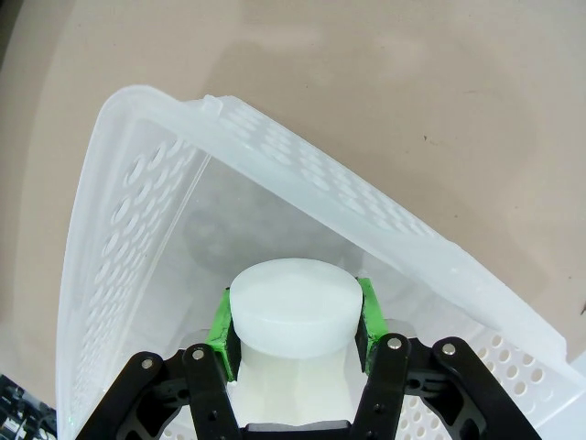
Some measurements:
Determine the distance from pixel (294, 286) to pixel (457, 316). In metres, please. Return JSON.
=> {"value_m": 0.109}
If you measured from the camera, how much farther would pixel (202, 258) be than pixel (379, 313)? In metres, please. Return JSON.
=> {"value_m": 0.036}
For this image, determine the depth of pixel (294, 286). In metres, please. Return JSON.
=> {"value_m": 0.122}
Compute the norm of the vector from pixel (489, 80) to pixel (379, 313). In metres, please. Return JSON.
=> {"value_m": 0.104}
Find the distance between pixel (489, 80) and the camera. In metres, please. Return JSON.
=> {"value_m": 0.109}
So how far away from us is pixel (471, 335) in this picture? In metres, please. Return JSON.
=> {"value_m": 0.178}
